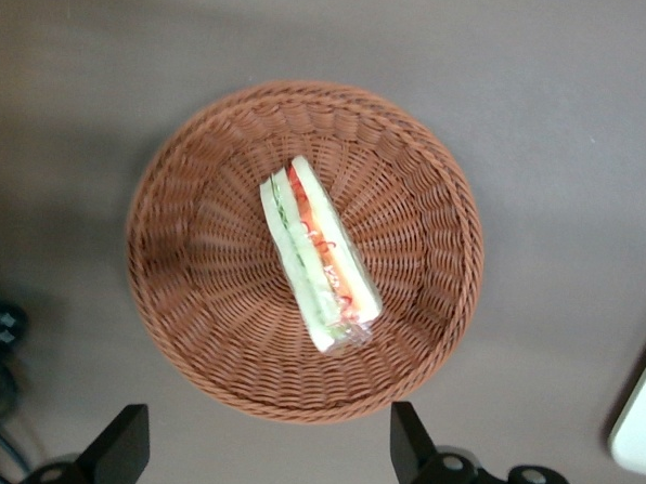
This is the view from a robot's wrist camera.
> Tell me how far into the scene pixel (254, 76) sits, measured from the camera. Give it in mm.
364 millimeters
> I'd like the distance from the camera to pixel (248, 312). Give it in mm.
403 millimeters
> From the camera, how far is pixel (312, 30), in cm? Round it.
35 centimeters
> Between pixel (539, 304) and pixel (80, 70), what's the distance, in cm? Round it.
47 centimeters
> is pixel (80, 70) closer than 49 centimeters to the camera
yes
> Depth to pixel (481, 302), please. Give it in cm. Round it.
41 centimeters
